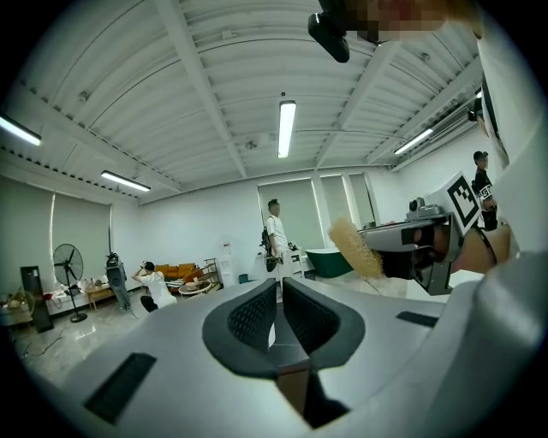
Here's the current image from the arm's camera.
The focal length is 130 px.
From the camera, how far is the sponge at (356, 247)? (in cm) ~14.4 centimetres
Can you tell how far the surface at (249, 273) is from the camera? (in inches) ~116.8 inches
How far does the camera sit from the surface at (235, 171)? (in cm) ~307.2 centimetres
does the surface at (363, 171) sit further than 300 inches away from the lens Nope
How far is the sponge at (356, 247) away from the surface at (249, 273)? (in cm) ~320.6 centimetres
